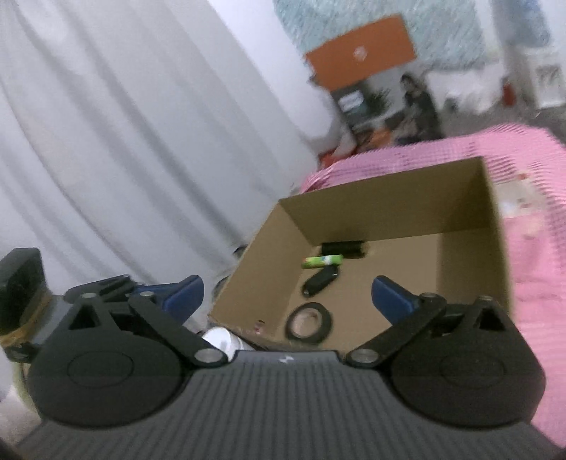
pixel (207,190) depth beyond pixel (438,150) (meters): 0.88
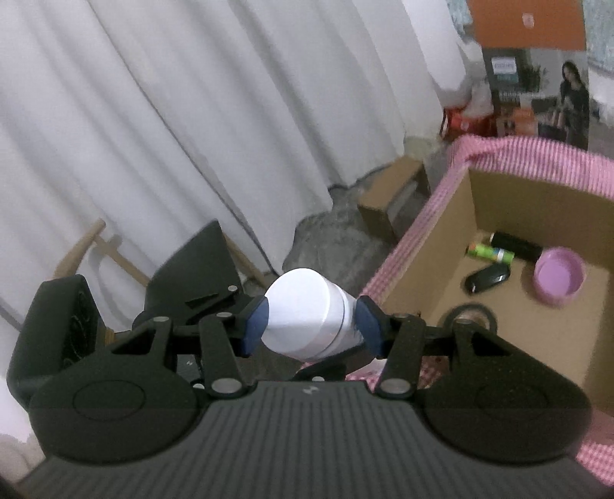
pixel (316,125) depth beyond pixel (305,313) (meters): 1.07
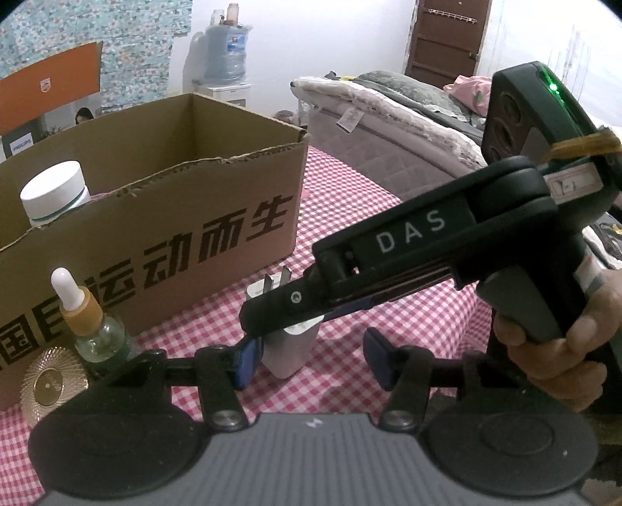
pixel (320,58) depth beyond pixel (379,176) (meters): 1.23
